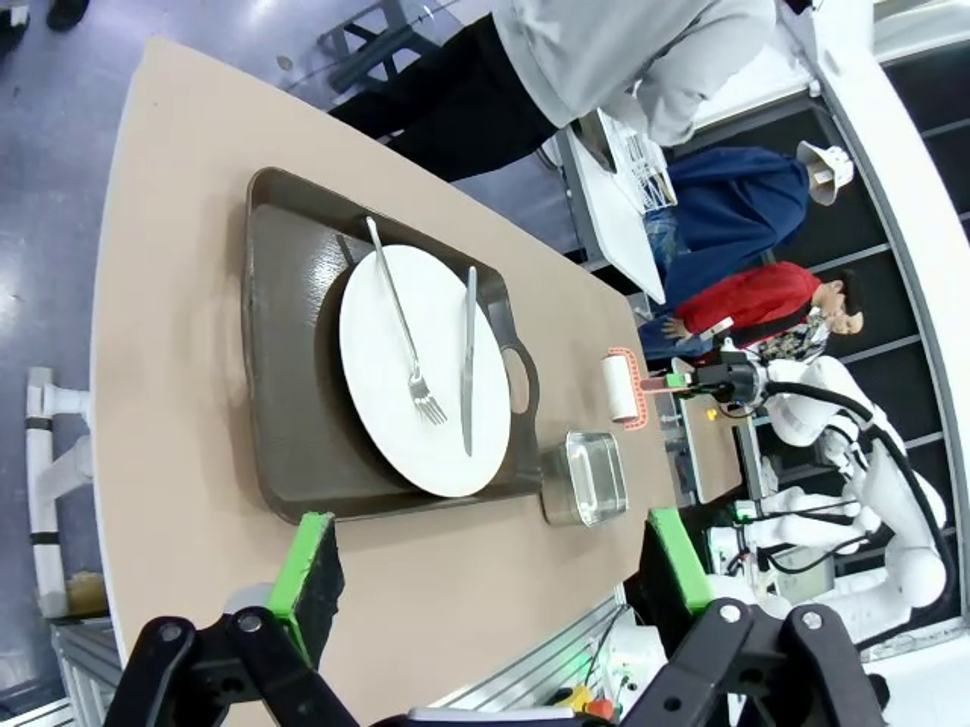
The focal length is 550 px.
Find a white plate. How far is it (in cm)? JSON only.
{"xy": [422, 450], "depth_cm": 50.1}
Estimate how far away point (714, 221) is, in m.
1.783
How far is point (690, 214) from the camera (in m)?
1.842
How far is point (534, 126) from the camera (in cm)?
105.1
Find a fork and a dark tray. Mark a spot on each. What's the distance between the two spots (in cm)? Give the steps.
Fork: pixel (432, 412), depth ≈ 52.6 cm
Dark tray: pixel (319, 461), depth ≈ 41.0 cm
Difference across the image ≈ 8.4 cm
Depth difference = 52.6 - 41.0 = 11.6 cm
Straight-line distance = sqrt(difference across the image^2 + depth difference^2) = sqrt(8.4^2 + 11.6^2) = 14.3 cm
